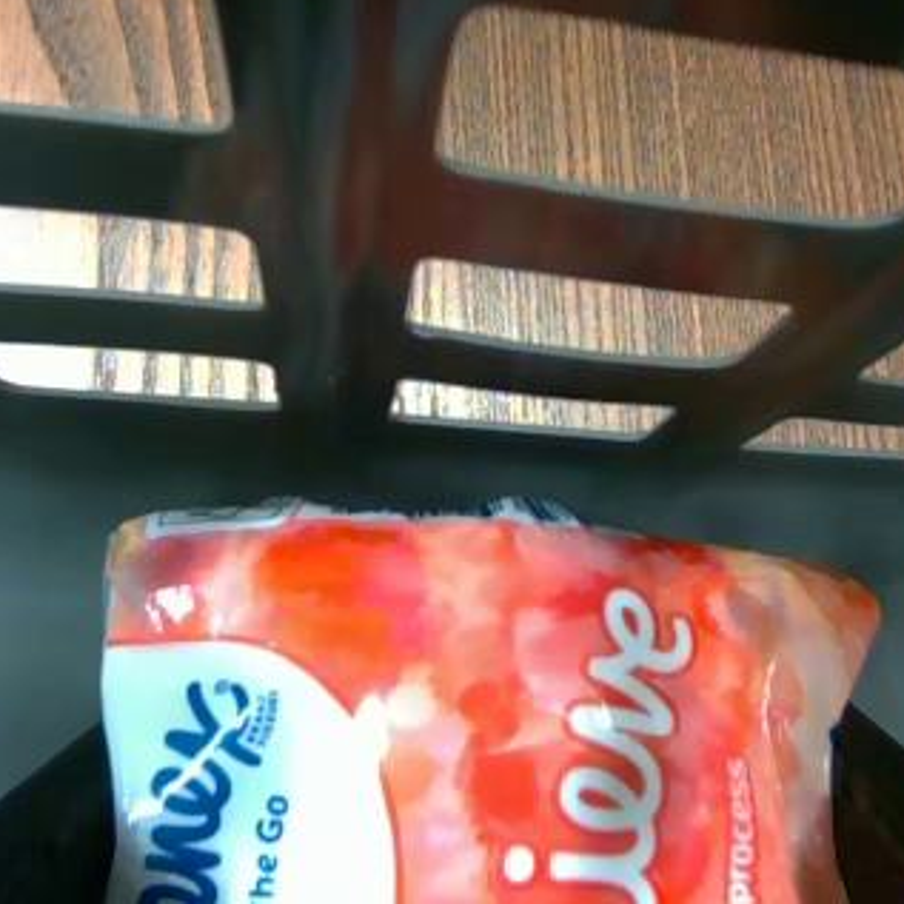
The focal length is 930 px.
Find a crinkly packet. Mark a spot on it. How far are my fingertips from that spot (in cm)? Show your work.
Where the fingertips would meet: at (479, 720), depth ≈ 9.5 cm
Crinkly packet: at (497, 702), depth ≈ 7.2 cm
Forward = object depth - fingertip depth = 7.2 - 9.5 = -2.3 cm
Right of the fingertips ≈ 0.2 cm
Down from the fingertips ≈ -0.9 cm
Distance = sqrt(forward^2 + right^2 + down^2) = sqrt((-2.3)^2 + 0.2^2 + (-0.9)^2) = 2.5 cm
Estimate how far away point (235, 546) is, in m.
0.077
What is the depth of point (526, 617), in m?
0.075
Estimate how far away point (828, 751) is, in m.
0.078
